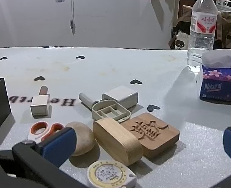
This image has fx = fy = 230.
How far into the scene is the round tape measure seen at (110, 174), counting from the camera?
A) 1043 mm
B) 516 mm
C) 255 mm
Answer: C
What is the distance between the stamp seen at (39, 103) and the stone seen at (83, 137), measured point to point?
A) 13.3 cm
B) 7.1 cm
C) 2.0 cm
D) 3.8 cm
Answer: A
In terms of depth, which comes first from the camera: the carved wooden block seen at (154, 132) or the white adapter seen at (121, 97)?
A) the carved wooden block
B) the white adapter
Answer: A
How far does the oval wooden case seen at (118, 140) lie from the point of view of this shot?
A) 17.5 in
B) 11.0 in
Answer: B
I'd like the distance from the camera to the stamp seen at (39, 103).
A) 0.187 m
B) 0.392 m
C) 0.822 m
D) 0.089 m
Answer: B
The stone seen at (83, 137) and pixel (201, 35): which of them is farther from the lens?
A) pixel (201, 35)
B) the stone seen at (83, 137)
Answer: A
